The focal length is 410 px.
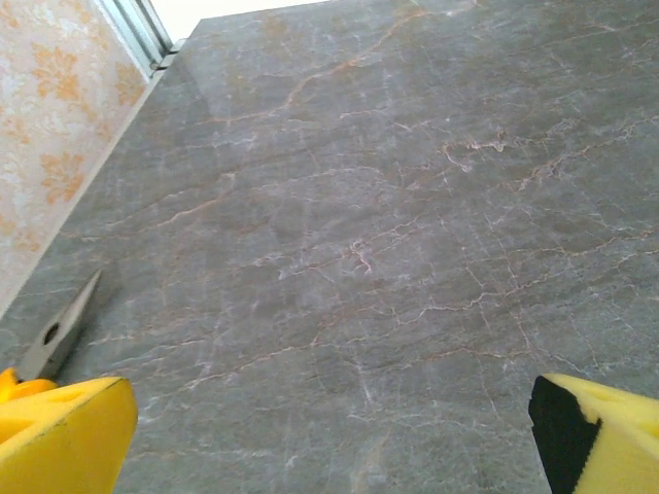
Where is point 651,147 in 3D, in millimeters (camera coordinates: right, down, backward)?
(178, -55, -218)

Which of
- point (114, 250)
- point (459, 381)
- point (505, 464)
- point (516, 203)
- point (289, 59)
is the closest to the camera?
point (505, 464)

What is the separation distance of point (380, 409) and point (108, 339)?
0.155 metres

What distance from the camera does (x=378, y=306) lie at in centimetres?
20.1

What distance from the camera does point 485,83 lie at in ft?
0.911

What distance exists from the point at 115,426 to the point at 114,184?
0.852ft

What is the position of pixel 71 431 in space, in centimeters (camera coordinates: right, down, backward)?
(-4.7, 3.4, -7.5)

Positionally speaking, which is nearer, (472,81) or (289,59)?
(472,81)

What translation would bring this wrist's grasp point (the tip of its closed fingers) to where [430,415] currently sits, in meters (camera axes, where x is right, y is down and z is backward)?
(0.043, 0.035, -0.074)

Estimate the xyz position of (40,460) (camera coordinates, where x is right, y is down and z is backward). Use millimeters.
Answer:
(-48, 36, -68)

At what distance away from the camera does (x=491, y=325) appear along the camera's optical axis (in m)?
0.183

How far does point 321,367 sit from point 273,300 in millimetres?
47

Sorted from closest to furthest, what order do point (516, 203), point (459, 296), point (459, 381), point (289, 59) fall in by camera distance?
point (459, 381), point (459, 296), point (516, 203), point (289, 59)

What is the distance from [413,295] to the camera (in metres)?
0.200

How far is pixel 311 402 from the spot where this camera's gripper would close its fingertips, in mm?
95

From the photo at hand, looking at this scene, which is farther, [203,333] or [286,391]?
[203,333]

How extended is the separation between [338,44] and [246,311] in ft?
0.831

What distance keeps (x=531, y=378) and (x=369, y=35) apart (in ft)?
0.986

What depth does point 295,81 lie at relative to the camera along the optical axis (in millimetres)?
331

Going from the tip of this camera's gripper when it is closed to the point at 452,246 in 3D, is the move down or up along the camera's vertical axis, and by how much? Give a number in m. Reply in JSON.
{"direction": "up", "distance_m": 0.035}

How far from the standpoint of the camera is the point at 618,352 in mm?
165

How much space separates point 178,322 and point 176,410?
4.7 centimetres

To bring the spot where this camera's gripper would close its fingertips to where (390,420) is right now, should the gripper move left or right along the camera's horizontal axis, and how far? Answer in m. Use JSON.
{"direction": "right", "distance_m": 0.027}

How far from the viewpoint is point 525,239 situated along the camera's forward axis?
20.4 centimetres

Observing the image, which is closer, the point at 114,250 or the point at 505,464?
the point at 505,464

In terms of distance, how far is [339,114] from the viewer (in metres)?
0.293

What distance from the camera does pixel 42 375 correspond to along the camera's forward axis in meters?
0.207
